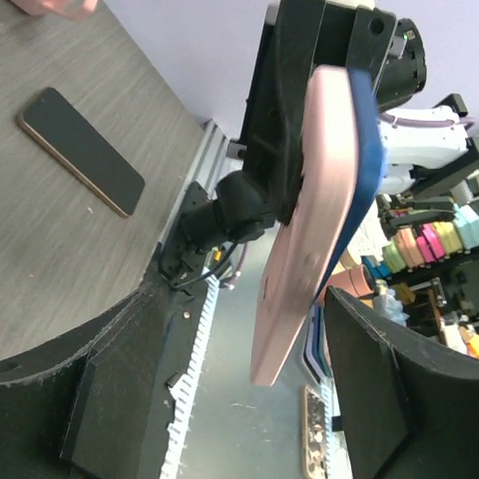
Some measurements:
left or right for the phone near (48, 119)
Left.

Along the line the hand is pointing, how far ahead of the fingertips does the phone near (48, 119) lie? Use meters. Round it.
Approximately 0.29 m.

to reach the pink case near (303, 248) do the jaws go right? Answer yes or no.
Yes.

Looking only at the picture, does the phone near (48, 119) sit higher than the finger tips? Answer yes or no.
Yes.

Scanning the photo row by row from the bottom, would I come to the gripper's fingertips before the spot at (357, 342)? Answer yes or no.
No.

